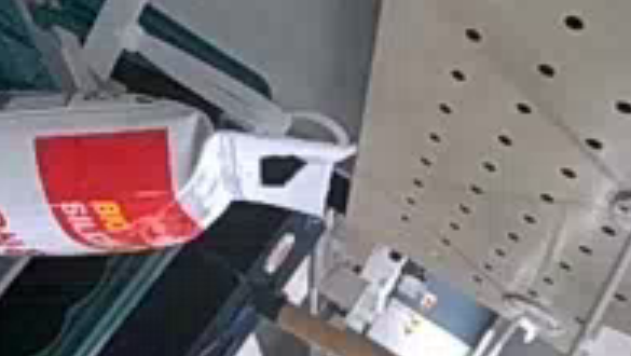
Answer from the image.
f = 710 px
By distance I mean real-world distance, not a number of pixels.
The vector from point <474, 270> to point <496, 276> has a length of 1.8 centimetres.
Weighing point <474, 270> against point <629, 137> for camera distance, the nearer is point <629, 137>.
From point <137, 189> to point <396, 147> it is 32.2 centimetres.
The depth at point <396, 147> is 39.6 centimetres.
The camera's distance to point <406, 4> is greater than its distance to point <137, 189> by 20.9 centimetres.
